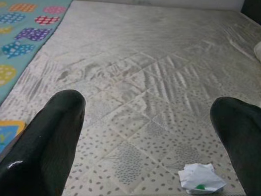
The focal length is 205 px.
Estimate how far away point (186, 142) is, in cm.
54.2
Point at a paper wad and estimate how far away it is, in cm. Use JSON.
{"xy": [201, 177], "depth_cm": 43.5}
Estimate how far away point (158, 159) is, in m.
0.495
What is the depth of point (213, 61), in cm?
92.1
